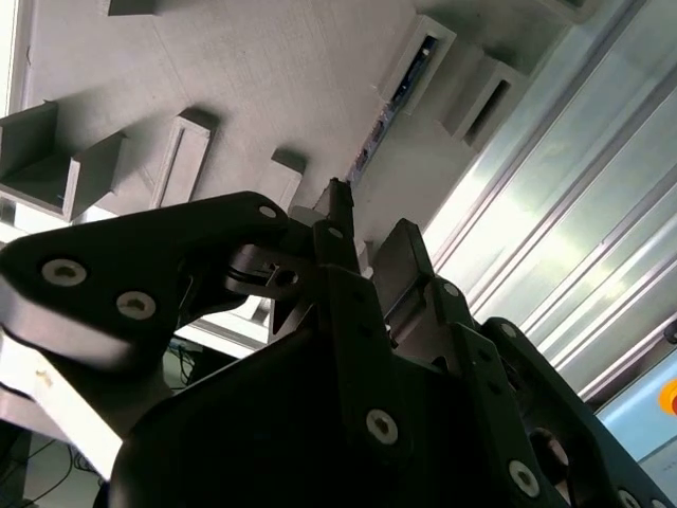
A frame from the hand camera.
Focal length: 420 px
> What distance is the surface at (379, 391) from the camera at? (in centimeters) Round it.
7 cm
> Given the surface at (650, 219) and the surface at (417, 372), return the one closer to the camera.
The surface at (417, 372)
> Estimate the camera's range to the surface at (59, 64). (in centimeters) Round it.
19 cm
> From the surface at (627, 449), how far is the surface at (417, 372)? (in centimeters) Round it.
28 cm
